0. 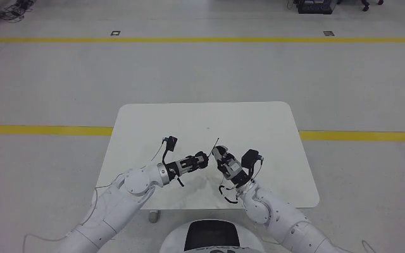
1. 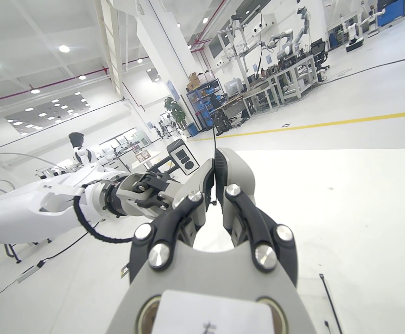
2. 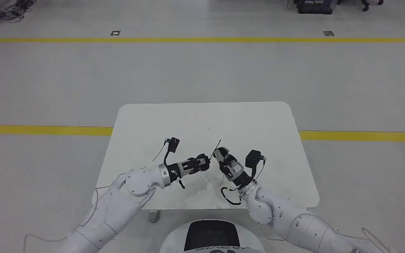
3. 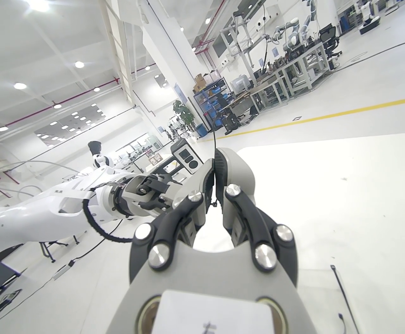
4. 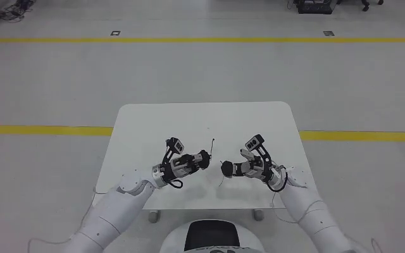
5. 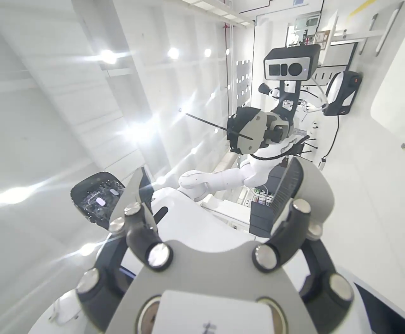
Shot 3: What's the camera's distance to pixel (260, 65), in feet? 14.9
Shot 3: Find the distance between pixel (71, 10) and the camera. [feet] 11.6
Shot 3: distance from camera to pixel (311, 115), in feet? 7.6
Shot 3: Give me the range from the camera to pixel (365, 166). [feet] 1.1
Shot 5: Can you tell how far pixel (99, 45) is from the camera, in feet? 11.1
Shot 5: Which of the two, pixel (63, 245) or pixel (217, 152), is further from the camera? pixel (217, 152)
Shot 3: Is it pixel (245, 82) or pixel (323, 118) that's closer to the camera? pixel (323, 118)
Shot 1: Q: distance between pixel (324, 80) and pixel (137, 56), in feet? 22.5
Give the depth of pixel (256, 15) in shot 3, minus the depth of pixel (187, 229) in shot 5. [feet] 13.6
